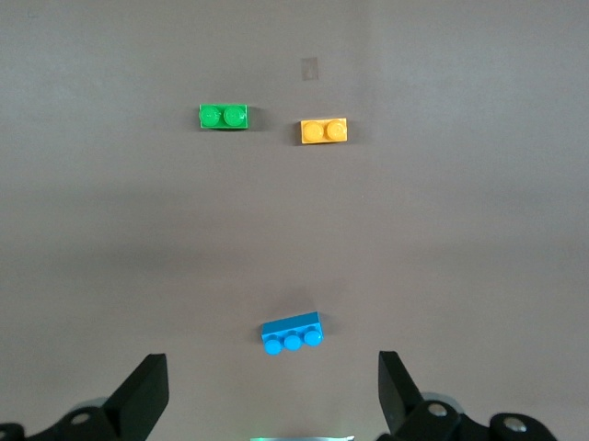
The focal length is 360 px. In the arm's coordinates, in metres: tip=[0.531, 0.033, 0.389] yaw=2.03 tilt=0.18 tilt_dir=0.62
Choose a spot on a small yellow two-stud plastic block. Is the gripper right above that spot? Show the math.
Small yellow two-stud plastic block: pixel (316, 130)
Going straight down, the gripper lands at: (282, 197)
Offset right in the picture ≈ 0.049 m
Offset up in the picture ≈ 0.099 m
Picture right, in the arm's axes = (cos(yaw), sin(yaw)) = (cos(2.03), sin(2.03)) = (-0.443, 0.896)
Picture up, in the arm's axes = (-sin(yaw), cos(yaw)) = (-0.896, -0.443)
Move = offset right · picture right + offset up · picture up = 0.049 · (-0.443, 0.896) + 0.099 · (-0.896, -0.443) = (-0.110, 0.000) m
Goal = tip + move = (0.531, 0.033) + (-0.110, 0.000) = (0.421, 0.033) m
Length of the move = √((-0.110)² + 0.000²) = 0.110 m
Lined up (within 0.02 m)? 0.110 ≥ 0.02, so no
